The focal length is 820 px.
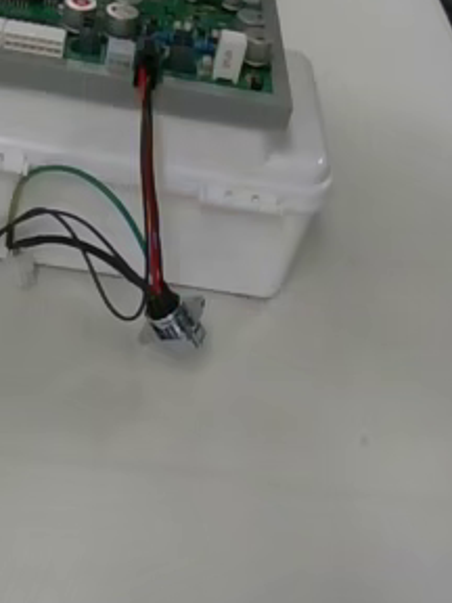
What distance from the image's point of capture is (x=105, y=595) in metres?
0.39

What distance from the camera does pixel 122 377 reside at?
48.0cm

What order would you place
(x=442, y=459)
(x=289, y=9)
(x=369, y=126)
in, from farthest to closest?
(x=289, y=9) > (x=369, y=126) > (x=442, y=459)

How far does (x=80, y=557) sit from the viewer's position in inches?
15.68

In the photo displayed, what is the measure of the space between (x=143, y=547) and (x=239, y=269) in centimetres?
18.2

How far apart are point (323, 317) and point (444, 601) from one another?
7.78 inches

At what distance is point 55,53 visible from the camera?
16.76 inches

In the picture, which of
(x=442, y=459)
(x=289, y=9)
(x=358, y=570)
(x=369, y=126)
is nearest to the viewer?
(x=358, y=570)

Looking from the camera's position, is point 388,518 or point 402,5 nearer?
point 388,518

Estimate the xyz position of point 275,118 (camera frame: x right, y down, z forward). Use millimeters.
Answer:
(27, -100, 447)

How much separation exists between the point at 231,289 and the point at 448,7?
1.41m

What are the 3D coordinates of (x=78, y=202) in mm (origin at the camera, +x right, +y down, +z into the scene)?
(-85, -58, 470)

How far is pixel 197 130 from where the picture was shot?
454 millimetres

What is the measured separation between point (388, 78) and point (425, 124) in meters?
0.08

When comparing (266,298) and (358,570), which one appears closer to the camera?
(358,570)

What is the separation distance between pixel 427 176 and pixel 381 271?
0.483 feet

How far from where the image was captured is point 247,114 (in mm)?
443

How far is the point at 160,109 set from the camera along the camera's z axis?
0.44 metres

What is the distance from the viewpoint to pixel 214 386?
491 mm

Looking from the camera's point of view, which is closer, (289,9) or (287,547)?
(287,547)

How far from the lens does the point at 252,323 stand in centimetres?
53.4

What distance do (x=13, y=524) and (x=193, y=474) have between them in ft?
0.32

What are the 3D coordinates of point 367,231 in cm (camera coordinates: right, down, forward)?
(10.8, -5.4, 63.1)
